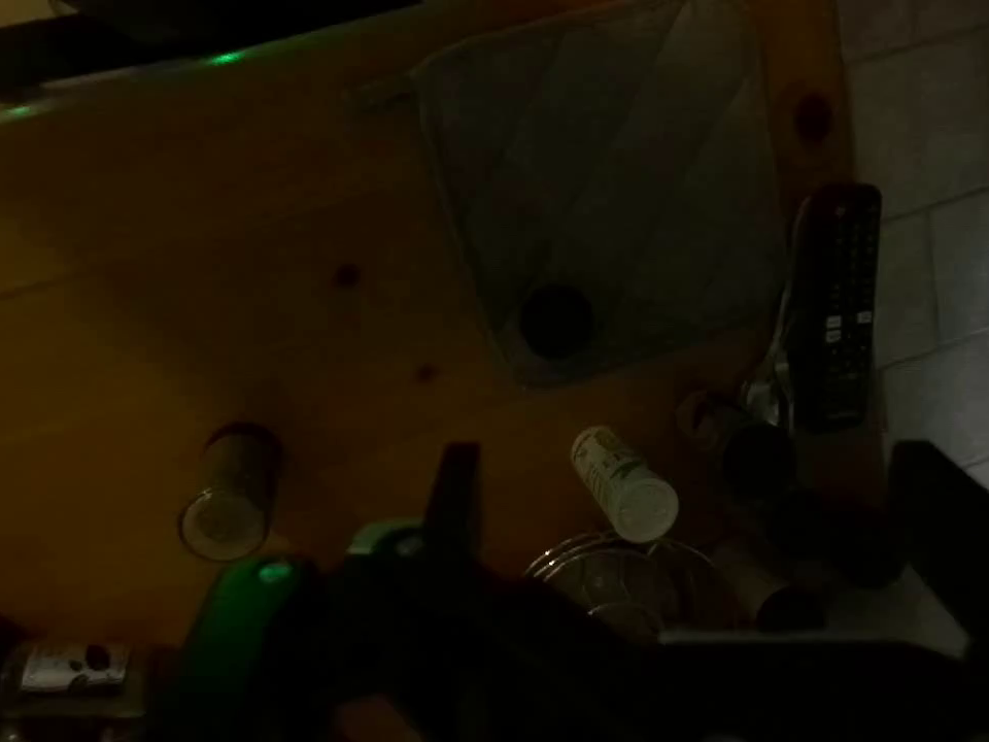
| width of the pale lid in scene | 42 mm |
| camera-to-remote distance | 527 mm |
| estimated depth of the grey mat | 466 mm |
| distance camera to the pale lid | 449 mm |
